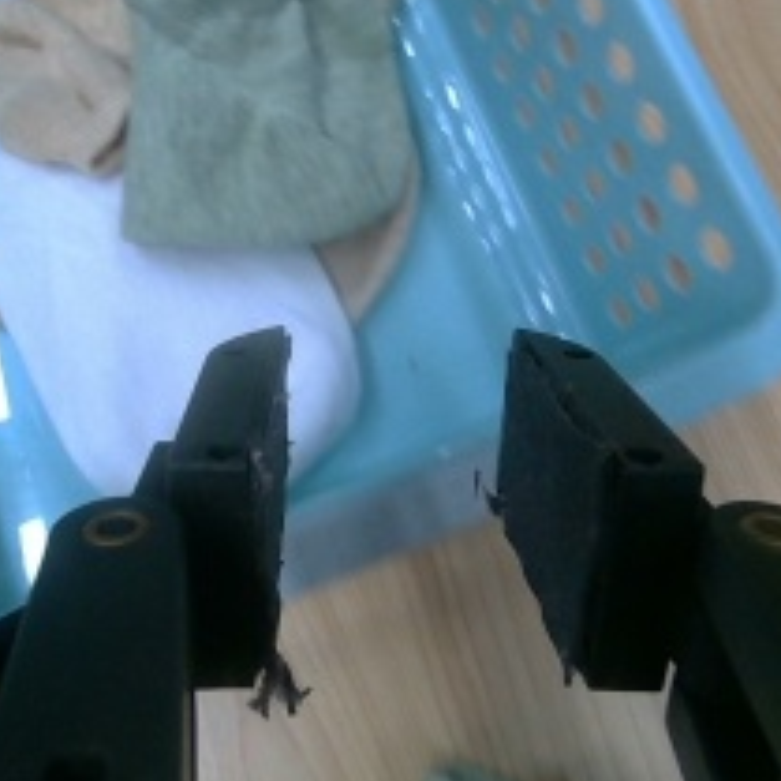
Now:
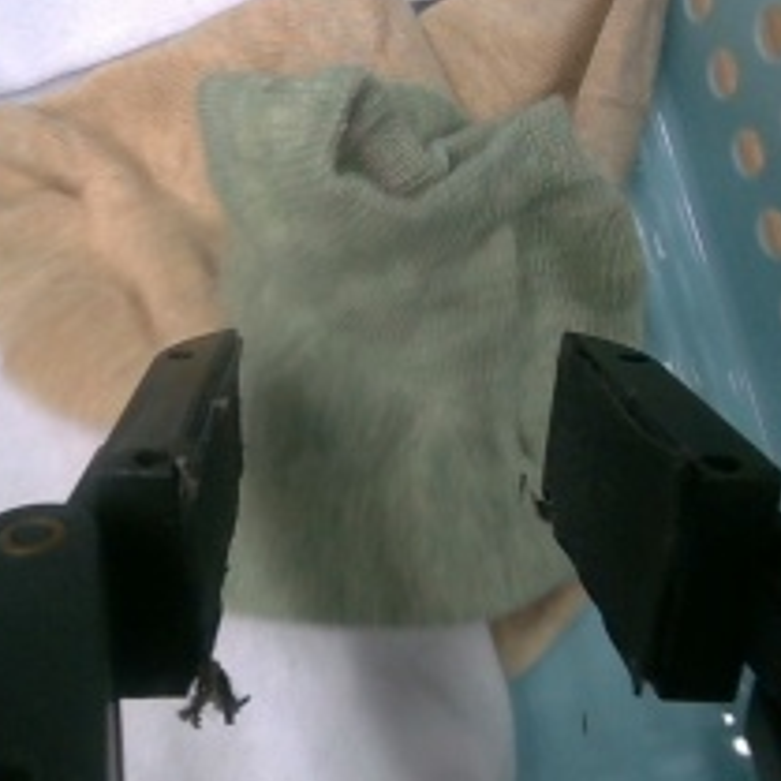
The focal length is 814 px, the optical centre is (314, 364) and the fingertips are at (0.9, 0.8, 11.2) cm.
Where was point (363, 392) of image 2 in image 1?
[219, 95]
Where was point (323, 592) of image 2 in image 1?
[207, 220]
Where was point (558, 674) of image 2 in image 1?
[390, 329]
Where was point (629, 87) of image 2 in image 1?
out of view
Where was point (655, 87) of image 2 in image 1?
out of view
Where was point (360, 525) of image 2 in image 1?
[227, 177]
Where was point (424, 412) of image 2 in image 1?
[258, 108]
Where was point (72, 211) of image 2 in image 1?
[36, 57]
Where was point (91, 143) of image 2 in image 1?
[45, 13]
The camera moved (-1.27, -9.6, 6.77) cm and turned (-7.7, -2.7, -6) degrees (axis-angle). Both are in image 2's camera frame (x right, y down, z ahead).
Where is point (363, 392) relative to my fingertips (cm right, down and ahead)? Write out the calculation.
Match in image 1: (219, 95)
Lens distortion: small
With the camera's turn undone = (219, 95) rotated by (7.7, 2.7, 6) degrees = (289, -38)
Parallax in y = -38 - 392 = -430 px
Pixels from centre = -38 - 364 = -402 px
Depth = (focal length × move down - pixels from centre × move ahead) / parallax = (814 × (-9.6) - (-402) × 6.77) / (-430) = (-7814.4 - (-2721.54)) / (-430) = -5092.86 / (-430) = 11.8 cm
Right of the camera = (x - centre x) × depth / focal length = (363 - 314) × 11.8 / 814 = 0.7 cm
Down from the camera = (y - centre y) × depth / focal length = (392 - 364) × 11.8 / 814 = 0.4 cm
Offset = (right, down, depth) - fingertips = (0.7, 0.4, 11.8) - (0.9, 0.8, 11.2) = (-0.2, -0.4, 0.6) cm
Between the fingers? maybe
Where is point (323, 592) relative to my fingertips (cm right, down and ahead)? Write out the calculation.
Match in image 1: (207, 220)
Lens distortion: small
With the camera's turn undone = (207, 220) rotated by (7.7, 2.7, 6) degrees = (265, 96)
Parallax in y = 96 - 592 = -496 px
Pixels from centre = 96 - 364 = -268 px
Depth = (focal length × move down - pixels from centre × move ahead) / parallax = (814 × (-9.6) - (-268) × 6.77) / (-496) = (-7814.4 - (-1814.36)) / (-496) = -6000.04 / (-496) = 12.1 cm
Right of the camera = (x - centre x) × depth / focal length = (323 - 314) × 12.1 / 814 = 0.1 cm
Down from the camera = (y - centre y) × depth / focal length = (592 - 364) × 12.1 / 814 = 3.4 cm
Offset = (right, down, depth) - fingertips = (0.1, 3.4, 12.1) - (0.9, 0.8, 11.2) = (-0.8, 2.6, 0.9) cm
Between the fingers? no
